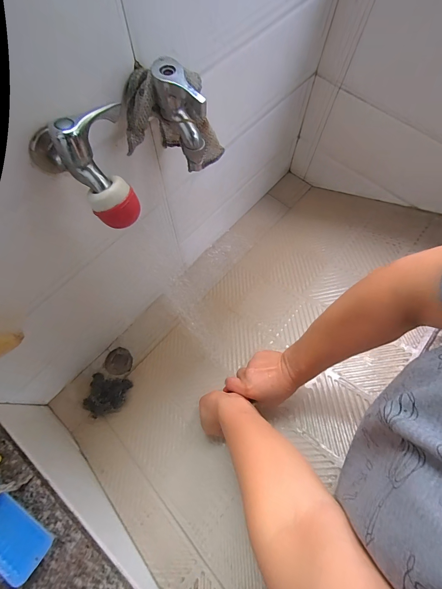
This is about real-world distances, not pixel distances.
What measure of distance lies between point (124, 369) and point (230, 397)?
0.31 meters

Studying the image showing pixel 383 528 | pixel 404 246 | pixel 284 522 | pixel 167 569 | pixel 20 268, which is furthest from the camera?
pixel 404 246

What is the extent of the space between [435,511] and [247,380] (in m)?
0.31

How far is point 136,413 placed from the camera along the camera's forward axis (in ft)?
1.93

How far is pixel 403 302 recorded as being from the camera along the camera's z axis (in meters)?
0.29

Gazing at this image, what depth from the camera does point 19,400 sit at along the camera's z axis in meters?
0.54

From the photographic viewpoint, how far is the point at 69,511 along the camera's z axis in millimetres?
402

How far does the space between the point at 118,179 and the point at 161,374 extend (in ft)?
1.49

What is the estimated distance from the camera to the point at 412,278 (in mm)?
278

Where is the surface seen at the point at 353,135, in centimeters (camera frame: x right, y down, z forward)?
(30.8, -36.9, 66.7)

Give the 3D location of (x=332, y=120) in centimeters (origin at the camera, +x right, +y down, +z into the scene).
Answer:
(26.3, -41.3, 67.9)

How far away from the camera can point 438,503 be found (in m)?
0.16

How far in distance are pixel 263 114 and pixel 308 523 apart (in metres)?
0.64

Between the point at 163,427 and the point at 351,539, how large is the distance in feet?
1.34

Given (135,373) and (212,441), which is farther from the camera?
(135,373)

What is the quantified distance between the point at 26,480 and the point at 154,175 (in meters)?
0.47

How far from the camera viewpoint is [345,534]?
212 mm

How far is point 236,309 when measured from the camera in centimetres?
66.3

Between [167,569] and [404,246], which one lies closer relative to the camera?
[167,569]

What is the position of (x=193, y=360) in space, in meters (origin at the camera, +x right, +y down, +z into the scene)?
(-0.059, 0.142, 0.616)

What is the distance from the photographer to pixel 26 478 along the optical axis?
402 mm

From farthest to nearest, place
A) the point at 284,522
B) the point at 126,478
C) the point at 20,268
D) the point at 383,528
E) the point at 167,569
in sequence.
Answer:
the point at 126,478, the point at 167,569, the point at 20,268, the point at 284,522, the point at 383,528

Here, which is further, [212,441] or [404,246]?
[404,246]
